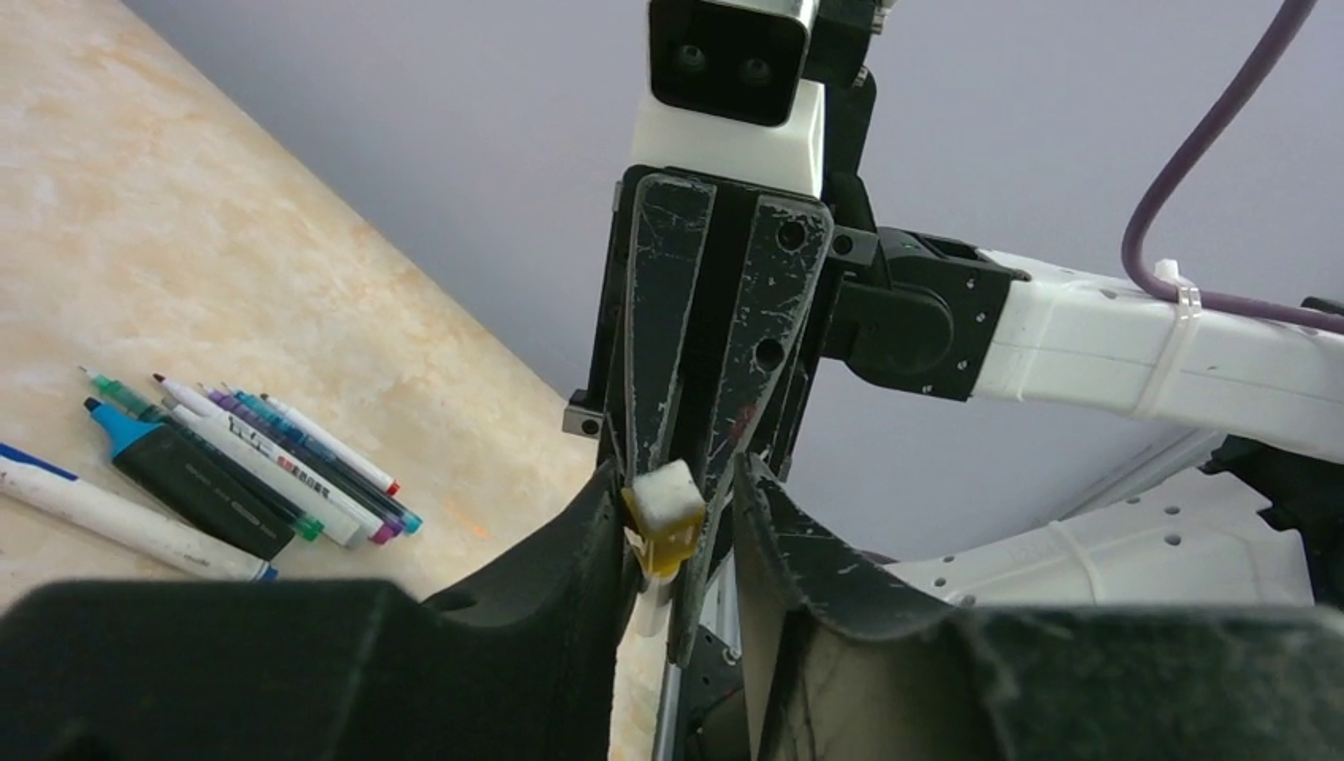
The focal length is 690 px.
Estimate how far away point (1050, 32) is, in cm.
53.4
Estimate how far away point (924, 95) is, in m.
0.558
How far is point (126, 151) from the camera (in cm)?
41.4
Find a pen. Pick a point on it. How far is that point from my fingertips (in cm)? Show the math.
Where the fingertips would meet: at (683, 469), depth ≈ 14.9 cm
Pen: at (114, 392), depth ≈ 30.1 cm
Ahead = object depth − fingertip depth = 30.1 − 14.9 = 15.2 cm
Right of the fingertips ≈ -25.3 cm
Down from the fingertips ≈ -1.4 cm
Distance = √(ahead² + right² + down²) = √(15.2² + (-25.3)² + (-1.4)²) = 29.5 cm
